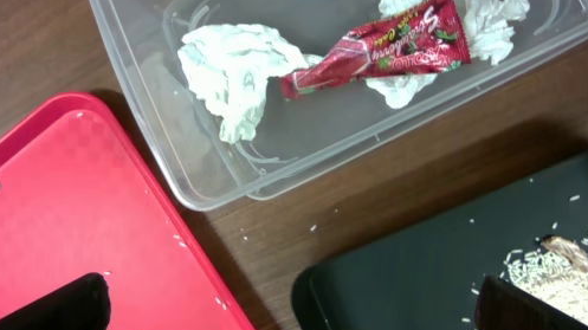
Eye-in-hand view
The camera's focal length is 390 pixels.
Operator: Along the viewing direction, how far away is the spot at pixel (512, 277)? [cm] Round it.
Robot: Approx. 29 cm
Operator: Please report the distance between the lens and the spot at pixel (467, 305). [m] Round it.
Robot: Approx. 0.29 m
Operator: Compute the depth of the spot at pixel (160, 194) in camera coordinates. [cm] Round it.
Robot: Approx. 32 cm
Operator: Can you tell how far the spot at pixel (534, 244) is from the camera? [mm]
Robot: Approx. 286 mm
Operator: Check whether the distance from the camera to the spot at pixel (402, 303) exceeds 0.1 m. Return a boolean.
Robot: True
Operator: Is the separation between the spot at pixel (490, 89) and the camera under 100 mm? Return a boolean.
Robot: False
